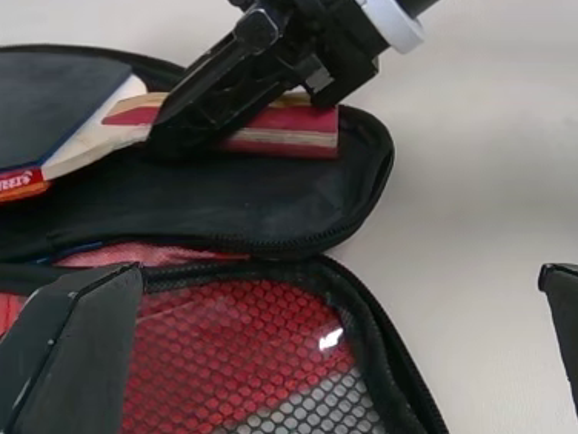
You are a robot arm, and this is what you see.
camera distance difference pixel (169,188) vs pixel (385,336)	6.4 centimeters
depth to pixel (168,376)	17.2 centimeters
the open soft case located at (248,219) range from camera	20.9 centimeters
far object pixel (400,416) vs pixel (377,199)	pixel (377,199)
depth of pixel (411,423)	15.5 centimeters
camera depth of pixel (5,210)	23.4 centimeters
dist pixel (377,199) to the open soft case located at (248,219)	4.6 centimeters
